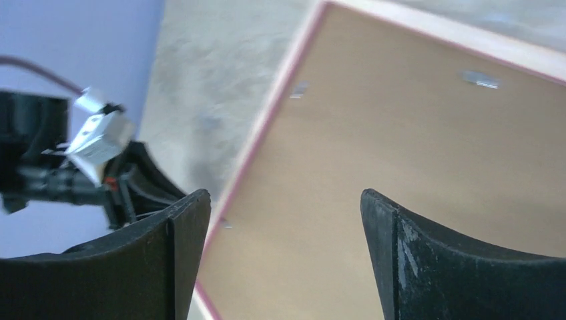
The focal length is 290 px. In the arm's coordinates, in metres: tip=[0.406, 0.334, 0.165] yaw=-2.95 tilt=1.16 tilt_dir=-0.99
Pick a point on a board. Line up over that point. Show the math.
Board: at (380, 120)
Spot straight below the gripper: (393, 196)
Offset right in the picture ≈ -0.009 m
Offset up in the picture ≈ 0.071 m
Picture right, in the arm's axes = (cos(yaw), sin(yaw)) = (cos(-2.95), sin(-2.95)) = (-0.982, -0.190)
Picture up, in the arm's axes = (-sin(yaw), cos(yaw)) = (0.190, -0.982)
Move = offset right * picture right + offset up * picture up = -0.009 * (-0.982, -0.190) + 0.071 * (0.190, -0.982) = (0.022, -0.068) m
New position = tip + move = (0.406, 0.334) + (0.022, -0.068) = (0.428, 0.266) m
Distance to move = sqrt(0.022^2 + (-0.068)^2) = 0.071 m
Lined up already (within 0.02 m)? 0.071 >= 0.02, so no
